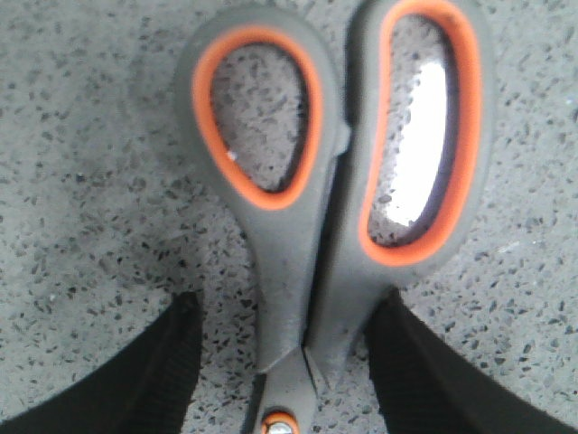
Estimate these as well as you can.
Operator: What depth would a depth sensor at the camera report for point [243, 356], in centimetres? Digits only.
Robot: 13.1
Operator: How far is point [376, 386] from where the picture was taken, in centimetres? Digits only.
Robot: 11.2
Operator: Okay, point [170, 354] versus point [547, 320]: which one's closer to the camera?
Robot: point [170, 354]
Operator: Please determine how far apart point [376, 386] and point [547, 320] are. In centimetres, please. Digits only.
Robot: 5.5
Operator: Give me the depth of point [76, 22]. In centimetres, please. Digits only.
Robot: 11.7
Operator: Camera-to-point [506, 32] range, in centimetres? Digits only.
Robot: 11.5
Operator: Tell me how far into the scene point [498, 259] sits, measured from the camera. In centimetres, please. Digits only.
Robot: 12.5
